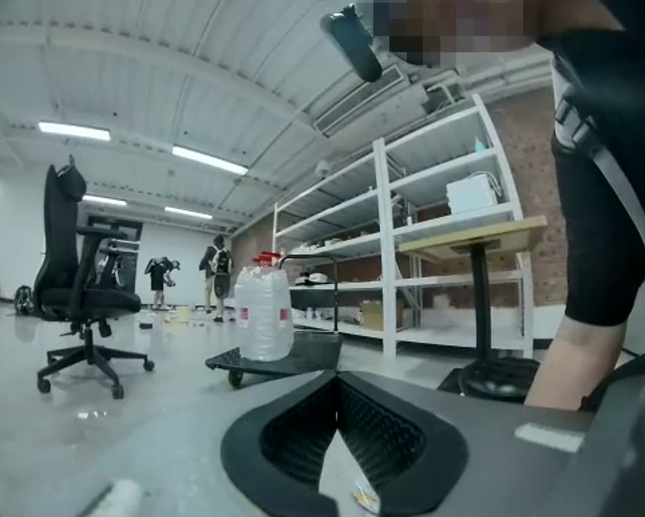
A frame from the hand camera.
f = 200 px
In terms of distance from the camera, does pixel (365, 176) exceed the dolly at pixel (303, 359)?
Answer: yes
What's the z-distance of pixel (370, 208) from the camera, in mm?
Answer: 2126 millimetres from the camera.
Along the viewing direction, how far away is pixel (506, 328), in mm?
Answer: About 1220 millimetres from the camera.
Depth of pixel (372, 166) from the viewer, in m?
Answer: Its depth is about 2.074 metres.
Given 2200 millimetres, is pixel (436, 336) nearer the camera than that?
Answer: yes
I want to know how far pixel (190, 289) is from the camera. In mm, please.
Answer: About 5606 millimetres.
